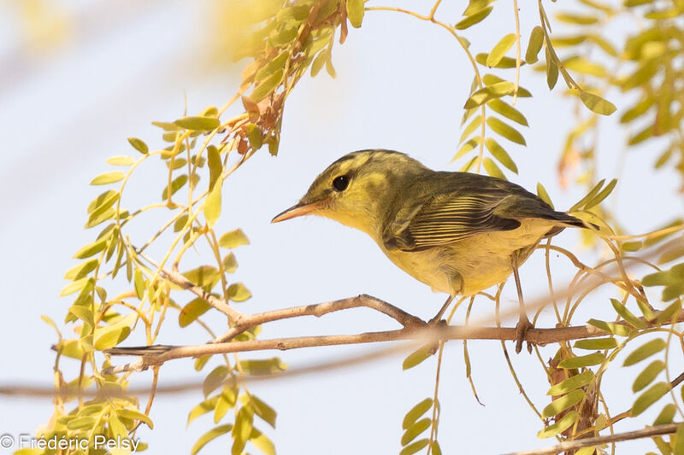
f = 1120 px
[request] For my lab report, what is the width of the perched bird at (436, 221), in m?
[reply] About 0.040m.
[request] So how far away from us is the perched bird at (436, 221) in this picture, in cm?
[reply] It's 29.8cm away.
